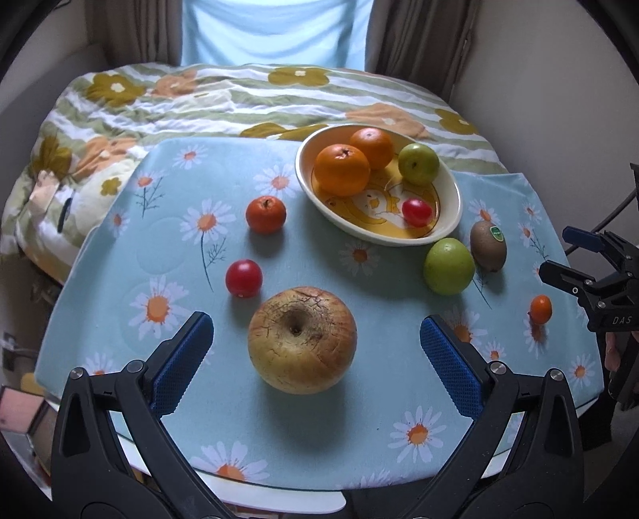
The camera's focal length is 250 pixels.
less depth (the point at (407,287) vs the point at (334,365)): the point at (334,365)
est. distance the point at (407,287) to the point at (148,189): 32.8 cm
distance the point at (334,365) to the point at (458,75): 158.8 cm
